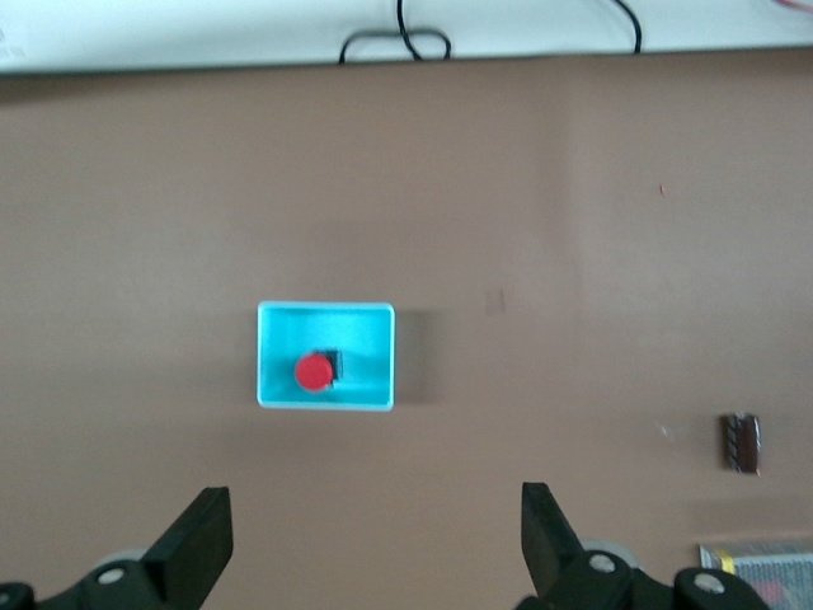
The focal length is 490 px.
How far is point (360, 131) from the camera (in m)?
0.580
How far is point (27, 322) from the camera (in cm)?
60.3
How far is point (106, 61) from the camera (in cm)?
58.8
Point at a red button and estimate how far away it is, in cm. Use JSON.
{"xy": [314, 369], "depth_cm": 50.5}
